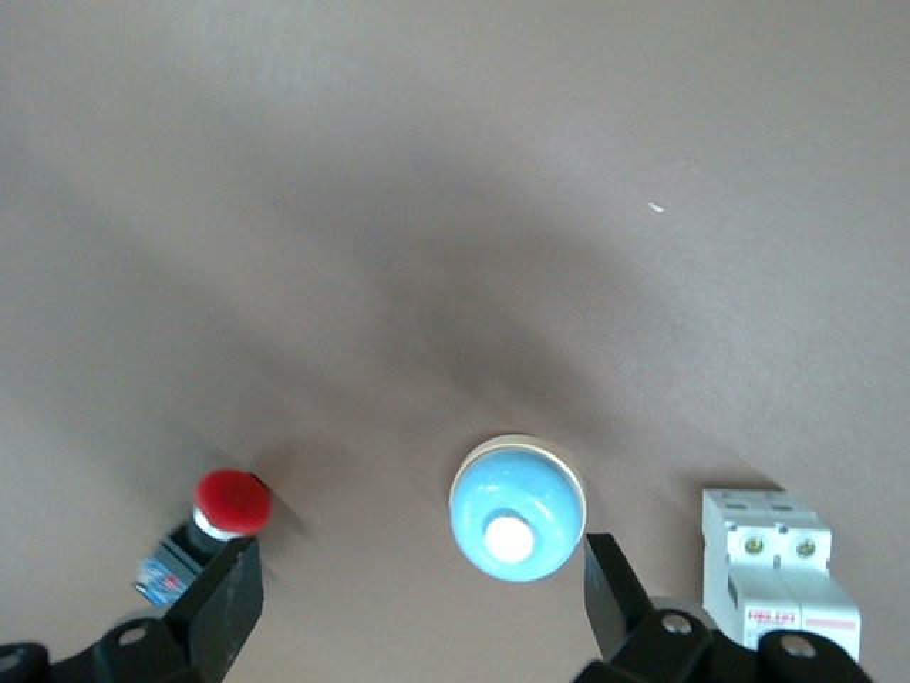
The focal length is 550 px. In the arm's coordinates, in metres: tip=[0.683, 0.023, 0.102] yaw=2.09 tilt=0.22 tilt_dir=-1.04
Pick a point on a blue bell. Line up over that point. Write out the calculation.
Blue bell: pixel (518, 508)
Where the gripper would land: (475, 452)
Gap right in the picture ≈ 0.022 m
Gap up in the picture ≈ -0.015 m
Picture right, in the arm's axes = (cos(yaw), sin(yaw)) = (cos(2.09), sin(2.09)) = (-0.496, 0.868)
Picture up, in the arm's axes = (-sin(yaw), cos(yaw)) = (-0.868, -0.496)
Move = gap right × picture right + gap up × picture up = 0.022 × (-0.496, 0.868) + (-0.015) × (-0.868, -0.496) = (0.002, 0.027) m
Target = tip + move = (0.683, 0.023) + (0.002, 0.027) = (0.685, 0.050) m
Distance to move = √(0.002² + 0.027²) = 0.027 m
Already lined up (within 0.02 m)? 0.027 ≥ 0.02, so no
